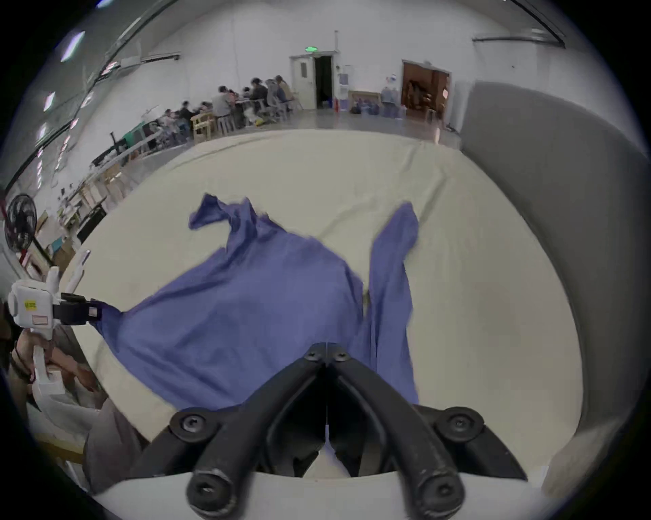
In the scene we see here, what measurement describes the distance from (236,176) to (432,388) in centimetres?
77.0

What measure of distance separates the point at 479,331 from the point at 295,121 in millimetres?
5153

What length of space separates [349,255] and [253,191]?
14.15 inches

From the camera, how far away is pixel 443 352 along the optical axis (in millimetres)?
224

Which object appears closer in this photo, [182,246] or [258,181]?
[182,246]

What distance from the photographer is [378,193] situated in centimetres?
48.3

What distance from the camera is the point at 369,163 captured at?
630 mm

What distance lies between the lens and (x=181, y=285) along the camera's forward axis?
0.297 meters

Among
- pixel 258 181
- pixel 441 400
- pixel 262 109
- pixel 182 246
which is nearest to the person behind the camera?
pixel 441 400

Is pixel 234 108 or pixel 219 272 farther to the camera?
pixel 234 108

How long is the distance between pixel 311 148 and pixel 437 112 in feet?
25.038

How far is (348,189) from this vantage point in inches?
19.65

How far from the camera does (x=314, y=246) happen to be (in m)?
0.346

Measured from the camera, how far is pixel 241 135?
1064mm

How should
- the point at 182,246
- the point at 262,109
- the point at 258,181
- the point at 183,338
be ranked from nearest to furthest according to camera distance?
the point at 183,338, the point at 182,246, the point at 258,181, the point at 262,109

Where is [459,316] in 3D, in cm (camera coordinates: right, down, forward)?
(22.0, 9.2, 25.7)

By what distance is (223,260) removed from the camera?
333 millimetres

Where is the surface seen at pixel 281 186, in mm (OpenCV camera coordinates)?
(-127, -213, 521)

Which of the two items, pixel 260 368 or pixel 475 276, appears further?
pixel 475 276

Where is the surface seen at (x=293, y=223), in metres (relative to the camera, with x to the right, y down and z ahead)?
(-0.068, -0.078, 0.405)

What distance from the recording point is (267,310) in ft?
0.884

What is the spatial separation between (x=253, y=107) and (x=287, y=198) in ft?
15.348

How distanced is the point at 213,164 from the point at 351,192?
0.687m
